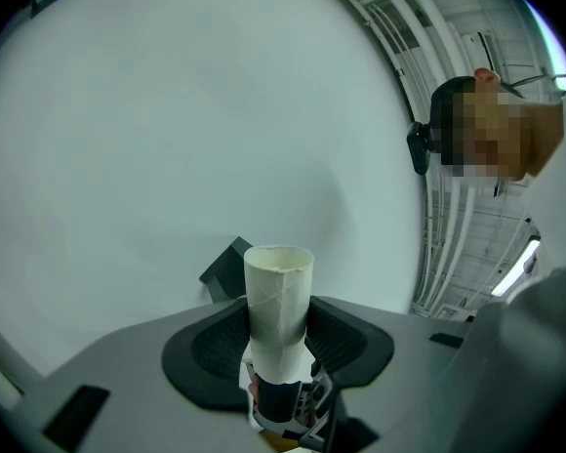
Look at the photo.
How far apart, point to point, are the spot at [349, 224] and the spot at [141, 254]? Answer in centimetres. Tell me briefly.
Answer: The spot at [349, 224] and the spot at [141, 254] are 47.1cm apart.
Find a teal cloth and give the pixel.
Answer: This image doesn't seem to have a teal cloth in it.
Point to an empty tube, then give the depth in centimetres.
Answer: [276, 289], 7.3cm
